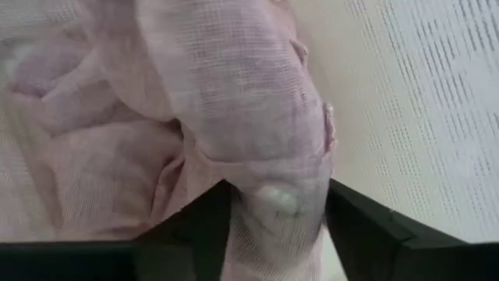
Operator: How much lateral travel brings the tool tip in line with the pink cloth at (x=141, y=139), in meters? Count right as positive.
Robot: -0.076
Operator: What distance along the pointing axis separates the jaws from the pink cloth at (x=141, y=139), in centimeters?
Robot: 4.5
